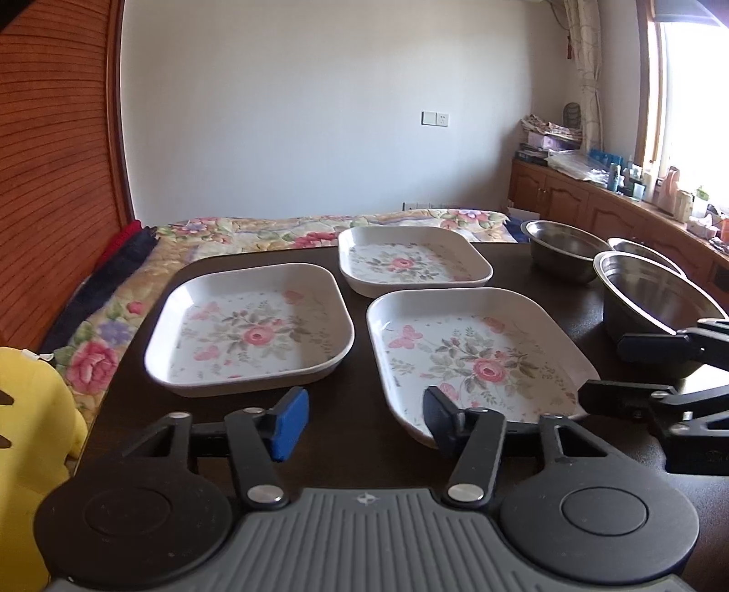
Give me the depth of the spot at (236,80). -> About 1.408 meters.
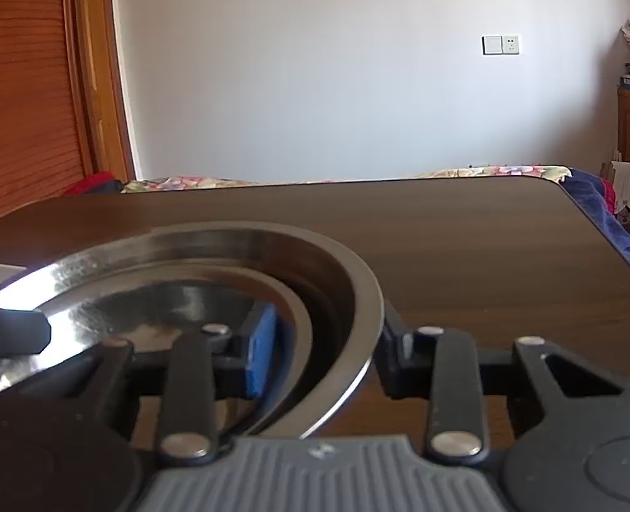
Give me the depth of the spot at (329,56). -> About 1.888 meters.
